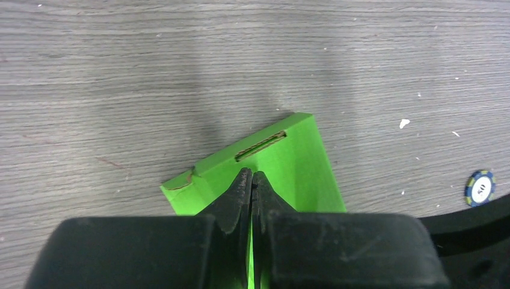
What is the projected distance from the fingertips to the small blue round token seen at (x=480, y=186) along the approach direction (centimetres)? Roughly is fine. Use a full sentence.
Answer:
Projected onto the approach axis, the distance from the fingertips to the small blue round token seen at (x=480, y=186) comes to 5 cm.
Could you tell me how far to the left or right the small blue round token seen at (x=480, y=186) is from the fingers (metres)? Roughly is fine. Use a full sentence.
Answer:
The side-to-side move that centers the gripper on the small blue round token seen at (x=480, y=186) is 0.23 m to the right.
